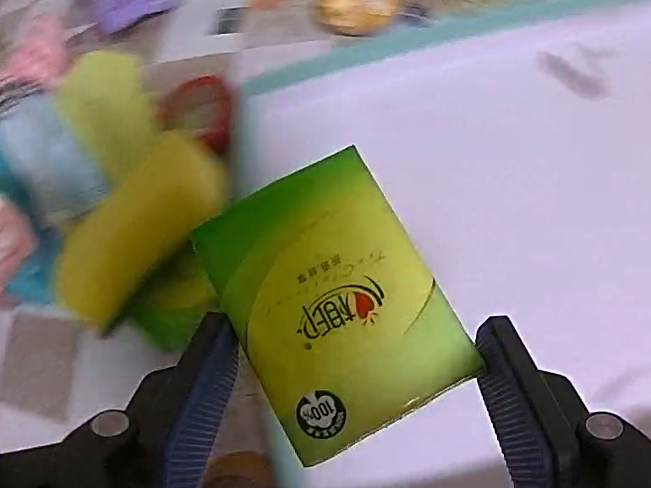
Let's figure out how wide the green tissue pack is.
0.043 m.
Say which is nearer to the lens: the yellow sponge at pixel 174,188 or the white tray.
The yellow sponge.
